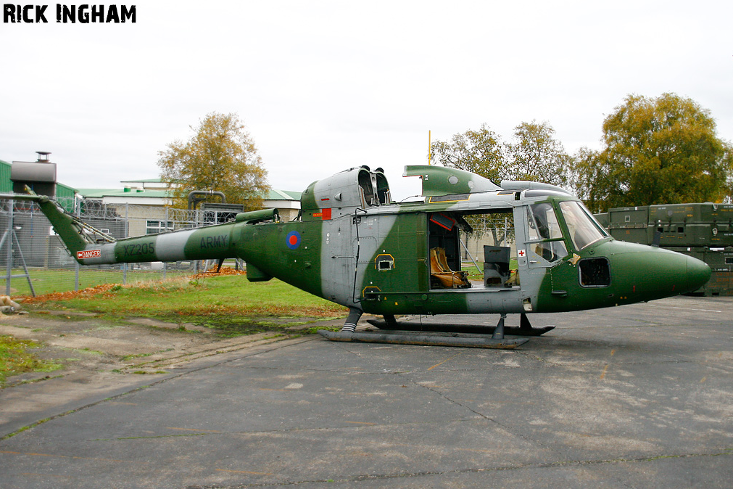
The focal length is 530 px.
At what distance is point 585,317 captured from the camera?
12.9m

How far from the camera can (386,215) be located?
9.88 m

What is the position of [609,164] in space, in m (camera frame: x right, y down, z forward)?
(14.23, -4.69, 30.96)

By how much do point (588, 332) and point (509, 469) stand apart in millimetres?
7123

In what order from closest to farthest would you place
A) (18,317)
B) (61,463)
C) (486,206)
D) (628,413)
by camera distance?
(61,463)
(628,413)
(486,206)
(18,317)

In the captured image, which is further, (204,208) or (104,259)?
(204,208)

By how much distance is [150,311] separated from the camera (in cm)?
1311

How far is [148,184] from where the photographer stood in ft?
253

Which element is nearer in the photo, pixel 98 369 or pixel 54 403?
pixel 54 403

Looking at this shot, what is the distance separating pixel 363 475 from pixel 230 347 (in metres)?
5.64

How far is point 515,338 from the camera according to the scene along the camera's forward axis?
31.2 feet

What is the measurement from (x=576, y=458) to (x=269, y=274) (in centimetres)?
816

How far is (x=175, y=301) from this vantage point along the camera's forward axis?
50.2ft

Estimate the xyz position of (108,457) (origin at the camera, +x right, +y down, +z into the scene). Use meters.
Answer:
(-2.17, 1.79, 4.45)

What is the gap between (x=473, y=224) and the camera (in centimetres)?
2359

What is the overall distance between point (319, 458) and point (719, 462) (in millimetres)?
3267

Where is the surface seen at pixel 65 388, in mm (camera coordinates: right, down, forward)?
(-3654, 1748, 6419)

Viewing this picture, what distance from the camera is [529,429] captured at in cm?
506

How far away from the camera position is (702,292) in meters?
19.5

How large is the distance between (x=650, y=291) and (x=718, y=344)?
2.06 m

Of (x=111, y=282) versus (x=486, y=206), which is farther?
(x=111, y=282)

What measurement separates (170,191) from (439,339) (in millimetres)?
32613

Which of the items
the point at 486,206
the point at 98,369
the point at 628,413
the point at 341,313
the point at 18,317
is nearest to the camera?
the point at 628,413
